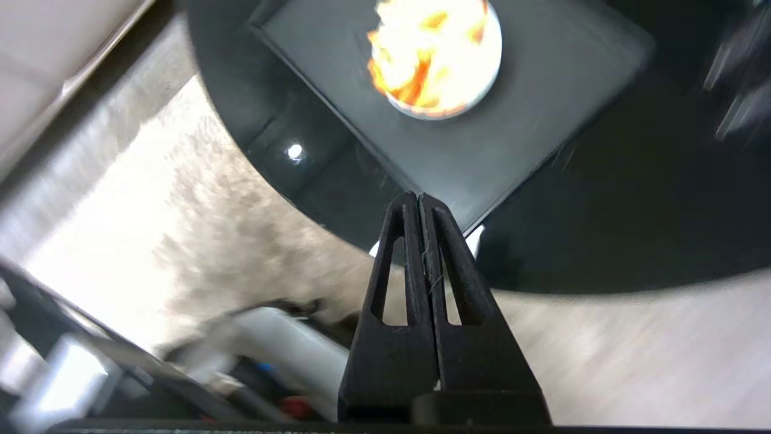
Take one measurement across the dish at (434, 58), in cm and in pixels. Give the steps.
True size ≈ 12.1 cm
Opposite edges: (371, 58), (499, 58)
Apparent size = 499 − 371 = 128 px
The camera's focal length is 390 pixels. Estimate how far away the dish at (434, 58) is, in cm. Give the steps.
Depth = focal length × true size ÷ apparent size = 390 × 12.1 ÷ 128 = 36.9 cm
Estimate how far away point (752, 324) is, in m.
0.666
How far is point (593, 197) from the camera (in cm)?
36.7
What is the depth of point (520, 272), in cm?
37.5
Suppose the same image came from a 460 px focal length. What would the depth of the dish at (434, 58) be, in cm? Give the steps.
Depth = focal length × true size ÷ apparent size = 460 × 12.1 ÷ 128 = 43.5 cm
